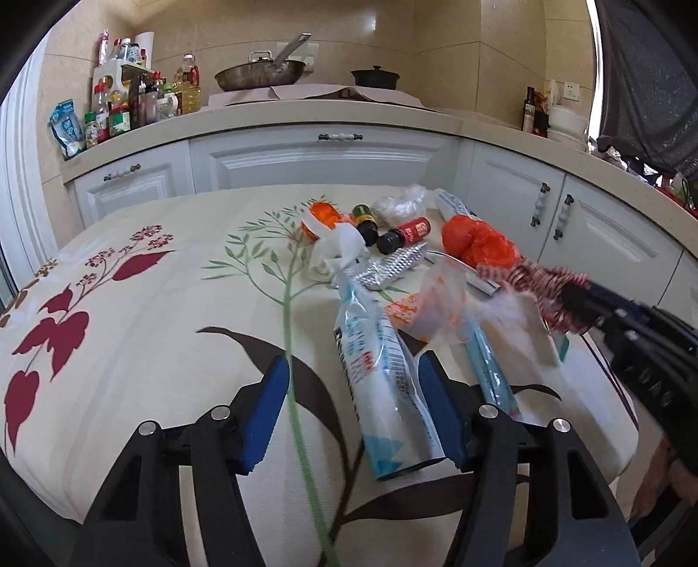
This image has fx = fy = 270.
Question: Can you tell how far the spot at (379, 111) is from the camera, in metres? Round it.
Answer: 0.59 metres

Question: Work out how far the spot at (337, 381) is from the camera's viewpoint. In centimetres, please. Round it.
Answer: 14 centimetres

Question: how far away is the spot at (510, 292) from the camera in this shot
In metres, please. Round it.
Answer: 0.22 metres

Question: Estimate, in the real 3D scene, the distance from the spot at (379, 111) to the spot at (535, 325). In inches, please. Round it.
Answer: 26 inches

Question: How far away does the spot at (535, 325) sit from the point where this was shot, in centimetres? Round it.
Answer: 18 centimetres

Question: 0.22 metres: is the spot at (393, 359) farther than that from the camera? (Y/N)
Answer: N

